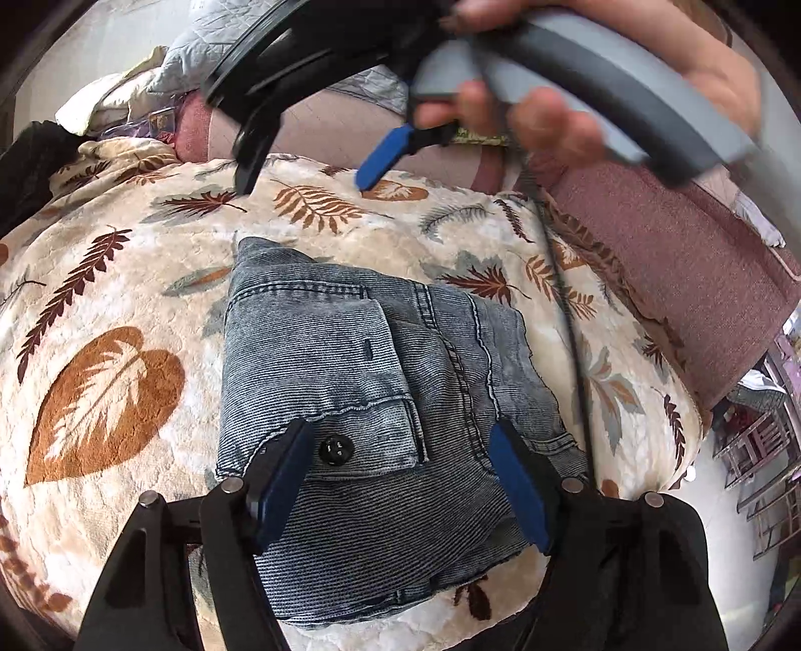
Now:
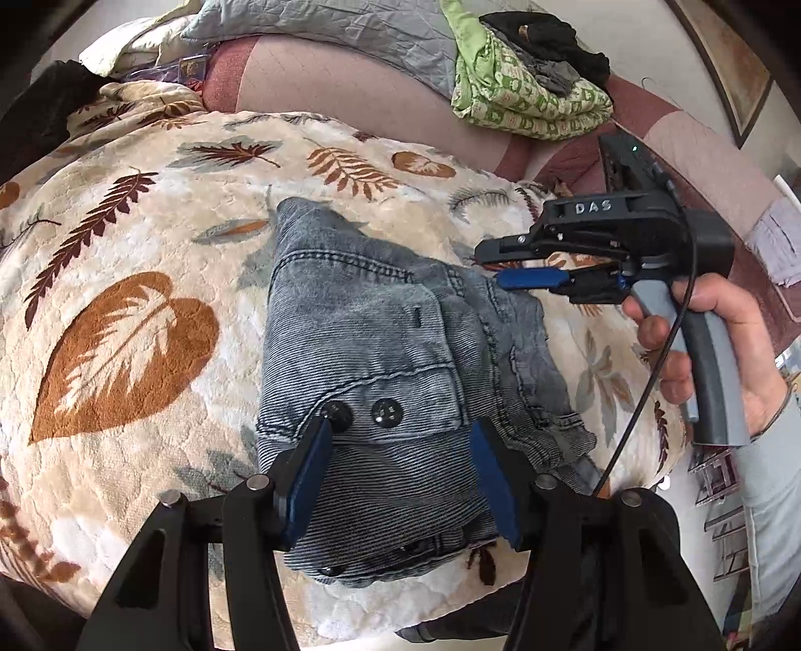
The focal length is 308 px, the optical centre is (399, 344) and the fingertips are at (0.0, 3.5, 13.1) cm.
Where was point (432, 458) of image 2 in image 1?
[388, 500]
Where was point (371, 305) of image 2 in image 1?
[318, 338]
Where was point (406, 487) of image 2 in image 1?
[358, 531]
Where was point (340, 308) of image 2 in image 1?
[285, 340]
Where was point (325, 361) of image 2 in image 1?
[269, 399]
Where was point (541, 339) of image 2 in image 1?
[524, 357]
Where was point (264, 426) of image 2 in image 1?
[219, 470]
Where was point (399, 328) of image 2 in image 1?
[349, 361]
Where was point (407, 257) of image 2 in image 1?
[364, 275]
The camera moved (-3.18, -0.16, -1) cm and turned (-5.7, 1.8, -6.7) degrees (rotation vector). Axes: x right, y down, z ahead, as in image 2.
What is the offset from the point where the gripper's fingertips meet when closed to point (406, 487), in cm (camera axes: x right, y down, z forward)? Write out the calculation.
Match in image 1: (358, 531)
Lens distortion: too large to triangulate
Estimated depth ≈ 11.9 cm
Right of the camera ≈ 0.3 cm
Down from the camera ≈ 6.0 cm
Offset = (right, down, depth) − fingertips = (0.3, 6.0, 11.9) − (0.0, 3.5, 13.1) = (0.3, 2.5, -1.2) cm
Between the fingers? no
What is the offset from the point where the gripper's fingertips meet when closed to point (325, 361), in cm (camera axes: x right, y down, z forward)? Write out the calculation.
Match in image 1: (269, 399)
Lens distortion: too large to triangulate
Estimated depth ≈ 13.5 cm
Right of the camera = (x − centre x) × depth ÷ focal length = (325 − 399) × 13.5 ÷ 308 = -3.2 cm
Down from the camera = (y − centre y) × depth ÷ focal length = (361 − 344) × 13.5 ÷ 308 = 0.7 cm
Offset = (right, down, depth) − fingertips = (-3.2, 0.7, 13.5) − (0.0, 3.5, 13.1) = (-3.2, -2.8, 0.4) cm
Between the fingers? no
